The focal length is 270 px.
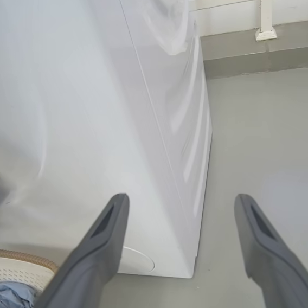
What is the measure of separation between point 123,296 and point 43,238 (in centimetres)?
16.3

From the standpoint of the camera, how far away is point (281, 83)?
79.8cm

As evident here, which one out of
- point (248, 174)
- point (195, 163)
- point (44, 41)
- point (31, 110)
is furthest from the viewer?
point (248, 174)

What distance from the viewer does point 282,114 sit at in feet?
2.264

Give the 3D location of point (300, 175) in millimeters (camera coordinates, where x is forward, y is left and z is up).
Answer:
(528, -302, -44)

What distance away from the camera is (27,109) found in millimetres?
257

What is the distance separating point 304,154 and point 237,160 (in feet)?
0.479

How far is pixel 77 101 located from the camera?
219 mm

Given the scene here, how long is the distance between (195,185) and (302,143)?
0.317 m

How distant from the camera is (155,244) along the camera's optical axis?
13.94 inches

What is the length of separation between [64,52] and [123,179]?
132 millimetres

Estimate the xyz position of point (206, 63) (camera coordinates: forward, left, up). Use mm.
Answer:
(877, -178, 300)

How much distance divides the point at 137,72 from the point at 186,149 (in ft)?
0.634

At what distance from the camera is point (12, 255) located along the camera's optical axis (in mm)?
419

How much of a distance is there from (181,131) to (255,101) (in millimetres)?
486

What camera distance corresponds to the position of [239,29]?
0.943m

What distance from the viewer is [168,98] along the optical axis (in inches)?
12.52

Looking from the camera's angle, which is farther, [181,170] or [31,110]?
[181,170]

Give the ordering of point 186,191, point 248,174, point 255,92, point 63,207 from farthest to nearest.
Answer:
1. point 255,92
2. point 248,174
3. point 186,191
4. point 63,207

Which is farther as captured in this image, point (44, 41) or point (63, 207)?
point (63, 207)

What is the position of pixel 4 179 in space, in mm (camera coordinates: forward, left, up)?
(351, 189, -33)

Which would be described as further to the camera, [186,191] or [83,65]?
[186,191]

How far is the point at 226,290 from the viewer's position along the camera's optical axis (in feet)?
1.324
